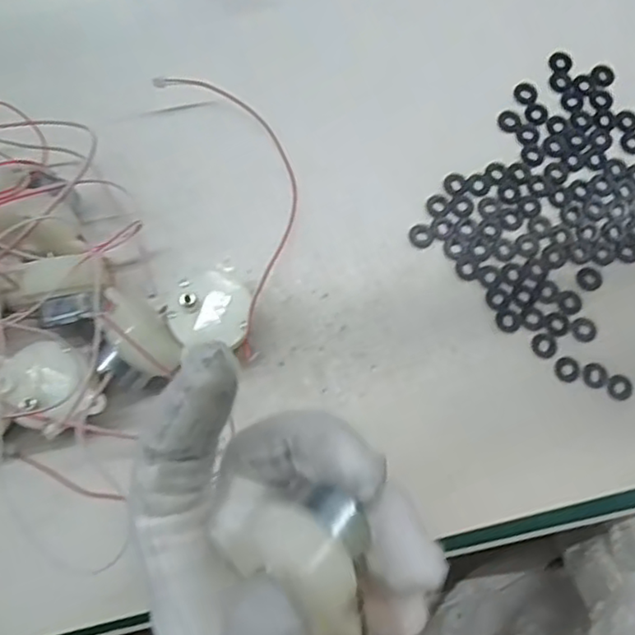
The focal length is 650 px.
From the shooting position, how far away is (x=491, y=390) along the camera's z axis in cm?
26.6

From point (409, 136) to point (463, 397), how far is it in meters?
0.12

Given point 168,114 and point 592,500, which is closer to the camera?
point 592,500

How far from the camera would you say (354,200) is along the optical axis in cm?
28.3

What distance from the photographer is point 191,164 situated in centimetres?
28.6

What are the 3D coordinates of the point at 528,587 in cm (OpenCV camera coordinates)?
(11.2, 14.3, 34.3)

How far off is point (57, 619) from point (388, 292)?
195 millimetres

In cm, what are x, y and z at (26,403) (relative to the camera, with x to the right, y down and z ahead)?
(-10.4, 3.1, 23.0)

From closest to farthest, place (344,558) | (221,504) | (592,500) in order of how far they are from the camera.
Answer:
(344,558) → (221,504) → (592,500)

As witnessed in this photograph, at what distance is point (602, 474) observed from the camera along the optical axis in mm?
258

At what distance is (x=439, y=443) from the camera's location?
0.26 metres

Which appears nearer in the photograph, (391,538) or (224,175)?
(391,538)

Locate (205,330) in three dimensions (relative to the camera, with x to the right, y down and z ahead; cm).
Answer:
(-4.2, 0.5, 24.4)

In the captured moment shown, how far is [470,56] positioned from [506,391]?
0.509 feet

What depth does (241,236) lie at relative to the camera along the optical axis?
0.28 meters

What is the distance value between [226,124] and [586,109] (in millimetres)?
164

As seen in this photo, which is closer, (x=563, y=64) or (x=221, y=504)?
(x=221, y=504)

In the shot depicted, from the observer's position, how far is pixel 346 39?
0.986ft

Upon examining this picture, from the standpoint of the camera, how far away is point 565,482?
0.26 metres

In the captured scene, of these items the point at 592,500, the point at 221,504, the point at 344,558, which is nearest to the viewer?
the point at 344,558

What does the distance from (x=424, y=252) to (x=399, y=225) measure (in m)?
0.02

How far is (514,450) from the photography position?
0.26m

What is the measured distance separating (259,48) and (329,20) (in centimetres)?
3.6
